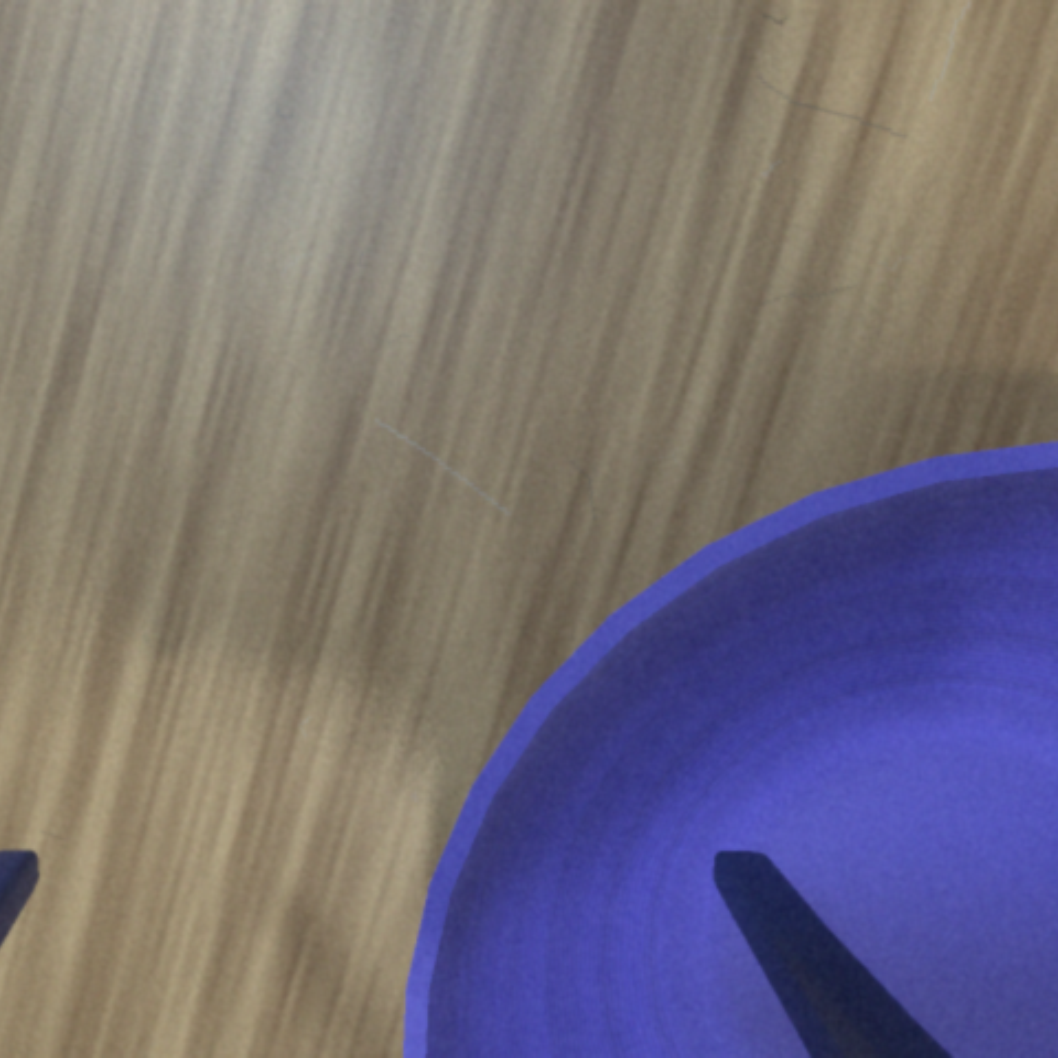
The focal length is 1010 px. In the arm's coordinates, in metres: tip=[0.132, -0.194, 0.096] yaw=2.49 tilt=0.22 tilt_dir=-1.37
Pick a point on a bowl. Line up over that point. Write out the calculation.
Bowl: pixel (935, 774)
Going straight down, the gripper lands at: (431, 743)
Offset right in the image ≈ 0.079 m
Offset up in the image ≈ 0.000 m
Image right, in the arm's axes = (cos(yaw), sin(yaw)) = (cos(2.49), sin(2.49)) = (-0.795, 0.606)
Image up, in the arm's axes = (-sin(yaw), cos(yaw)) = (-0.606, -0.795)
Move = offset right × image right + offset up × image up = 0.079 × (-0.795, 0.606) + 0.000 × (-0.606, -0.795) = (-0.063, 0.048) m
Target = tip + move = (0.132, -0.194) + (-0.063, 0.048) = (0.069, -0.146) m
Distance to move = √((-0.063)² + 0.048²) = 0.079 m
Already lined up (within 0.02 m)? 0.079 ≥ 0.02, so no
